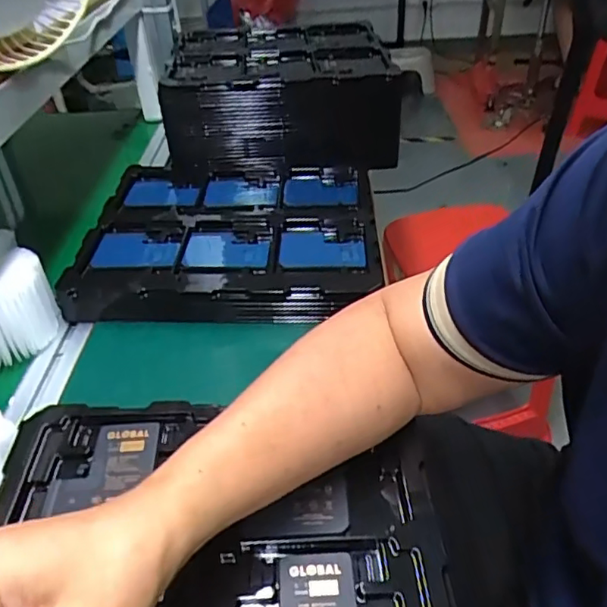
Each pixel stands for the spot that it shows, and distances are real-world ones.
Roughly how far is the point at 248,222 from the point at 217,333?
0.152 metres

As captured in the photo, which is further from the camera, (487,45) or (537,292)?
(487,45)

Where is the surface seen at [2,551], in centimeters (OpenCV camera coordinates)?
(-12.0, 9.9, 22.5)

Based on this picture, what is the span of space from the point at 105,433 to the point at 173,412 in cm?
4.8

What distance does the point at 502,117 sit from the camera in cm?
219.2

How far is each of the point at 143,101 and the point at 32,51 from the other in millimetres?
538

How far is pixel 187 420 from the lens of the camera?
0.407m

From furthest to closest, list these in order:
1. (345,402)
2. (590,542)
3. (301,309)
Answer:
1. (301,309)
2. (345,402)
3. (590,542)

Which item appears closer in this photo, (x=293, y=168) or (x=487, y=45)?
(x=293, y=168)

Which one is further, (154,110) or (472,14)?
(472,14)

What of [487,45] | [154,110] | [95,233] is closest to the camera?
[95,233]

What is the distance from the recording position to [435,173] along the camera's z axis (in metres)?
2.068

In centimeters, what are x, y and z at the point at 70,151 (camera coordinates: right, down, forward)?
(-38.8, -25.4, 93.6)

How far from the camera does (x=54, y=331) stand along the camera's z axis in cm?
54.8

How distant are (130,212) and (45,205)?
0.520 meters

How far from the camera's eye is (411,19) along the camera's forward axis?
2412 millimetres

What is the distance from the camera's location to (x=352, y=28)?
0.839 metres

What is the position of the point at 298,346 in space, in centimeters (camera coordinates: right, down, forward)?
(-0.3, 2.8, 36.4)

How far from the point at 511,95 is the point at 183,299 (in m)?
2.060

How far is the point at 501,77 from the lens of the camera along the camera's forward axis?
2.366 metres

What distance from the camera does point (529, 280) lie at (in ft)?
0.947

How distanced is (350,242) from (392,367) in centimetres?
25.6

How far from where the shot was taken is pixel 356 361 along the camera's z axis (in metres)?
0.357
